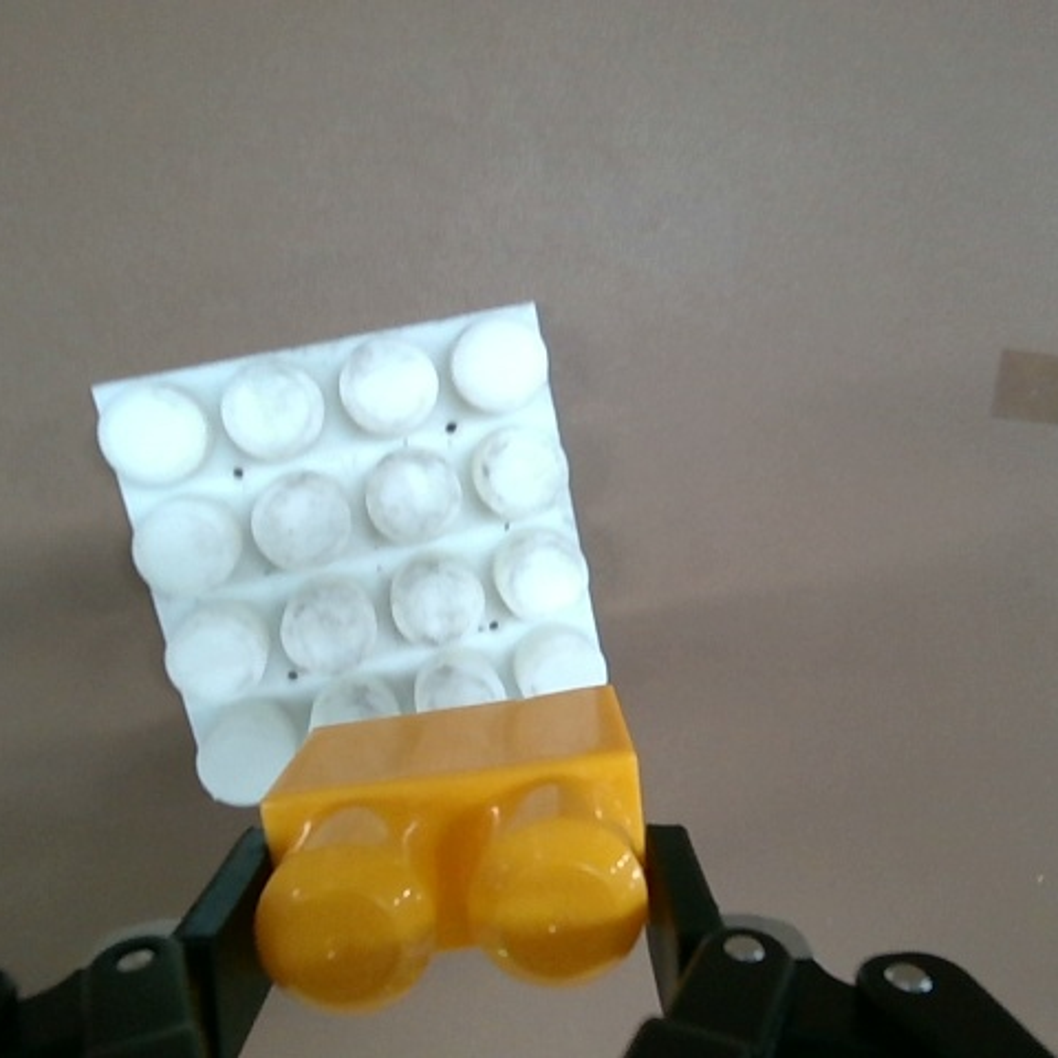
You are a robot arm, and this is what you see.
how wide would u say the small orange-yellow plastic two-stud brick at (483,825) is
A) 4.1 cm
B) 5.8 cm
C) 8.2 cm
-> B) 5.8 cm
